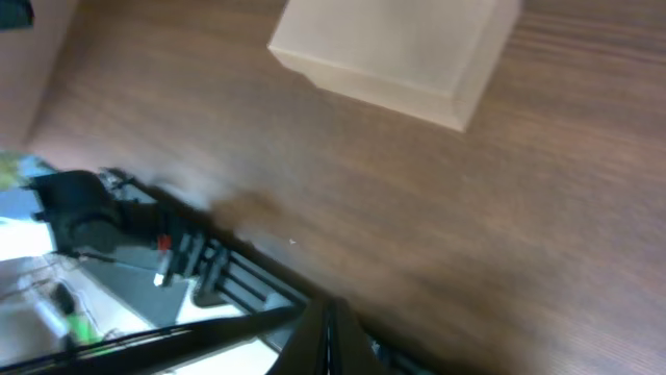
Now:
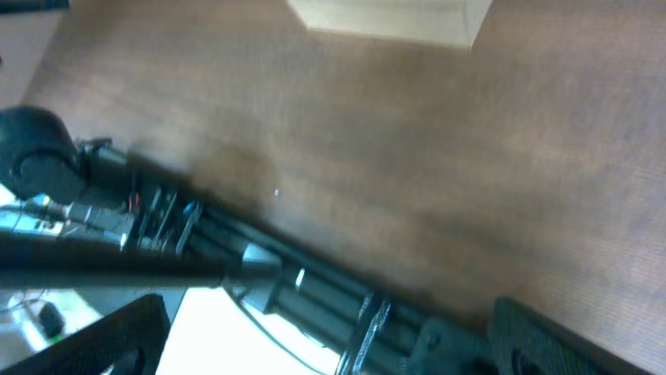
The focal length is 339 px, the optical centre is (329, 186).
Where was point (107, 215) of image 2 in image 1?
[138, 250]
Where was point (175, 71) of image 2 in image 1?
[189, 108]
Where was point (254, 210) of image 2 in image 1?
[272, 256]
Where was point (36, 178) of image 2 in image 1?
[86, 239]
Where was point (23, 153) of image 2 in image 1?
[76, 220]
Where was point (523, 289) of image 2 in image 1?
[494, 346]
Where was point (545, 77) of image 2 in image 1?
[523, 169]
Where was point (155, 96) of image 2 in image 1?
[171, 131]
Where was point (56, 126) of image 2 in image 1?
[99, 188]
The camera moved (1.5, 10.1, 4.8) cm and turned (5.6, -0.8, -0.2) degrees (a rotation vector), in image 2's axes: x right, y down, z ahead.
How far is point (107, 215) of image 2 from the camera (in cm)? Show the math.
Match in image 1: (138, 250)
Lens distortion: small
Corrected for the turn = (138, 250) rotated by (-5.6, 0.8, 0.2) degrees = (140, 284)
Shift in y = 284 − 215 = 69 px
Pixels from centre = 284 − 186 = 98 px
Depth = (focal length × move down − pixels from centre × move ahead) ÷ shift = (339 × 10.1 − 98 × 4.8) ÷ 69 = (3423.9 − 470.4) ÷ 69 = 2953.5 ÷ 69 = 42.8 cm
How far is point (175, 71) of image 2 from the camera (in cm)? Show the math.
Match in image 1: (189, 108)
Lens distortion: small
Corrected for the turn = (189, 108) rotated by (-5.6, 0.8, 0.2) degrees = (197, 142)
Shift in y = 142 − 71 = 71 px
Pixels from centre = 142 − 186 = -44 px
Depth = (focal length × move down − pixels from centre × move ahead) ÷ shift = (339 × 10.1 − (-44) × 4.8) ÷ 71 = (3423.9 − (-211.2)) ÷ 71 = 3635.1 ÷ 71 = 51.2 cm
